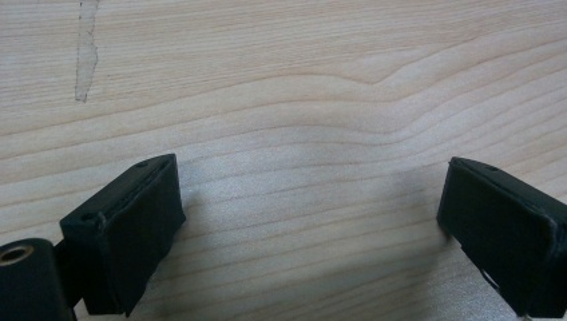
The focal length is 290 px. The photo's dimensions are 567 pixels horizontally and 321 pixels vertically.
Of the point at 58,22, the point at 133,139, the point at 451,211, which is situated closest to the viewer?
the point at 451,211

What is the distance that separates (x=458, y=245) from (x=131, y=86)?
140 millimetres

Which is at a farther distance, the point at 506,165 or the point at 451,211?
the point at 506,165

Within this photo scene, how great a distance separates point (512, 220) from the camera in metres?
0.063

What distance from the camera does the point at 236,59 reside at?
0.418 ft

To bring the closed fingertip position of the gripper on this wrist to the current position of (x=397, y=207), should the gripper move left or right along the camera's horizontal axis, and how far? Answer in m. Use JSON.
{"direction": "right", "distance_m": 0.031}

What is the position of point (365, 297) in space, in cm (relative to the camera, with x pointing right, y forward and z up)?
(2.7, 9.3, -4.5)

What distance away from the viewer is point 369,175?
0.109 m

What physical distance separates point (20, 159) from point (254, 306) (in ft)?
0.326

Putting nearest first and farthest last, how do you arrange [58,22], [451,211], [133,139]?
[451,211], [133,139], [58,22]

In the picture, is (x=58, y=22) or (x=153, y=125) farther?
(x=58, y=22)

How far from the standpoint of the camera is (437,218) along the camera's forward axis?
0.336ft

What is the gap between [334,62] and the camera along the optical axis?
12.9 cm

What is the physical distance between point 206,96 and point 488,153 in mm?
116

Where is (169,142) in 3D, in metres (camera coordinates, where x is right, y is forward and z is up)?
(-0.043, 0.110, 0.007)

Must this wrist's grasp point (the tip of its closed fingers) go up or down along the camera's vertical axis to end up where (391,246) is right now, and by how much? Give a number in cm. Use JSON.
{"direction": "down", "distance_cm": 2.3}

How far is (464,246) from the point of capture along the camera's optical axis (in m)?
0.078

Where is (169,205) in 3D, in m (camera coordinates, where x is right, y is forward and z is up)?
(-0.032, 0.082, -0.013)

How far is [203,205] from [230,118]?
1.41 inches

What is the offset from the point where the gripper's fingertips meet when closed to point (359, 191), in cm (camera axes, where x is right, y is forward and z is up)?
(1.7, -0.6, -0.5)

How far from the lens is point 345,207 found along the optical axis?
104 mm

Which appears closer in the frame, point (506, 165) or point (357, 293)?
point (357, 293)

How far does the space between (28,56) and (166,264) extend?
111 millimetres

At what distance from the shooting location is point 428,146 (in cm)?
11.5

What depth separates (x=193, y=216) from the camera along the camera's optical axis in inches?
3.96

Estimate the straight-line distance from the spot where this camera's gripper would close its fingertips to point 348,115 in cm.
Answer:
3.0
